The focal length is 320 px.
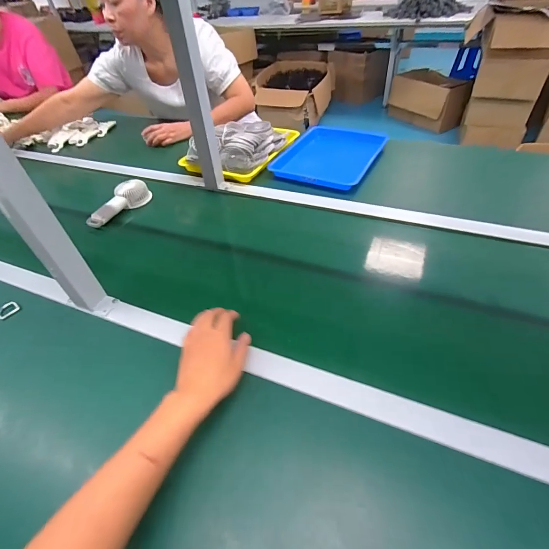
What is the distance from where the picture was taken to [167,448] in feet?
1.105

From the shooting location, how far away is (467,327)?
1.707 ft

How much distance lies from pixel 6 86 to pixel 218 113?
1045mm

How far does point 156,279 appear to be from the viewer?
0.997 metres

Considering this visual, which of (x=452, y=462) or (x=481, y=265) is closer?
(x=452, y=462)

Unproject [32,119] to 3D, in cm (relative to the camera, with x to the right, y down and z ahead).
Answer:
(-86.1, -55.2, 114.8)

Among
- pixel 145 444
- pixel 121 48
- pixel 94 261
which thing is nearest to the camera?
pixel 145 444

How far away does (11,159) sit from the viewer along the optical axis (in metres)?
0.412

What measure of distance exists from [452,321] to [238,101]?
1035 mm

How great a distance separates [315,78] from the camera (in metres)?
2.546

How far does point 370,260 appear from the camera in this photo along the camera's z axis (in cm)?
67.5

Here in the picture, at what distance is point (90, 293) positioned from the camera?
0.562 m

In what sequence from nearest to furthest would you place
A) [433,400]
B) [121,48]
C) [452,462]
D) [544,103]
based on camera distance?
[452,462]
[433,400]
[121,48]
[544,103]

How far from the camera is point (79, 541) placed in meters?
0.257

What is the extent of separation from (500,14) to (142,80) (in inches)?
73.36

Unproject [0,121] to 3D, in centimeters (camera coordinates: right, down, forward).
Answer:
(-114.3, -63.9, 134.5)

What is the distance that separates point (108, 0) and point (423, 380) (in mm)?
1293

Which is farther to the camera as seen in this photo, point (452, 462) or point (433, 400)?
point (433, 400)

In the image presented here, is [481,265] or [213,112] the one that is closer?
[481,265]

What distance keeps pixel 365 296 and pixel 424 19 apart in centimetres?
248.1

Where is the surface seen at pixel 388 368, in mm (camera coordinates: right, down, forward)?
(218, 180, 614)

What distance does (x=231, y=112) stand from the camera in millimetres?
1186

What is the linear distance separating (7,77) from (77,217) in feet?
3.691
